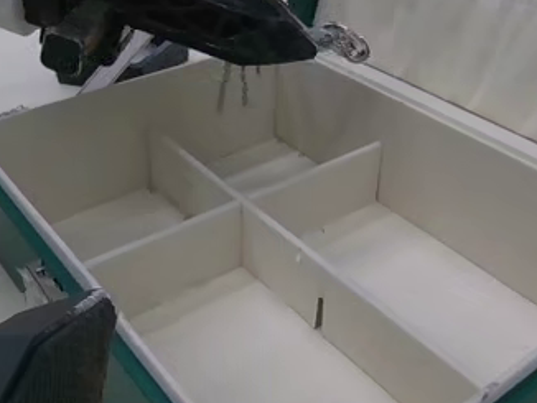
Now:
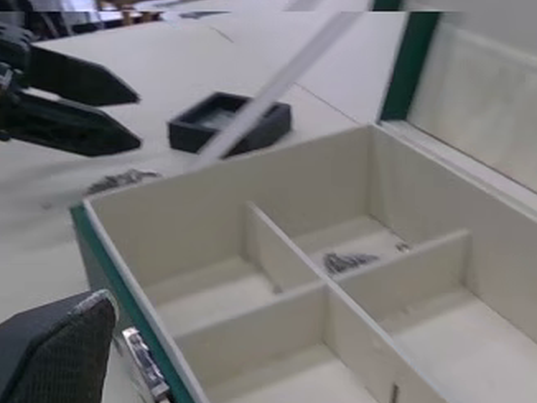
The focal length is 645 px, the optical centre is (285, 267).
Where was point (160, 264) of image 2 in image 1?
[61, 199]
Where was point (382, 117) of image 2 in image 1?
hidden
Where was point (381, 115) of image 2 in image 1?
hidden
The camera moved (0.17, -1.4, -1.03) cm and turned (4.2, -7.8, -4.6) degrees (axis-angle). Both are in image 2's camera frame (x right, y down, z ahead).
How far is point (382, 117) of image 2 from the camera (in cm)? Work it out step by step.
Same point in image 1: hidden, so can't triangulate
Depth by eye ≈ 35.1 cm
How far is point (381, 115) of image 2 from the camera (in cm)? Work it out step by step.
Same point in image 1: hidden, so can't triangulate
Depth by eye ≈ 35.0 cm
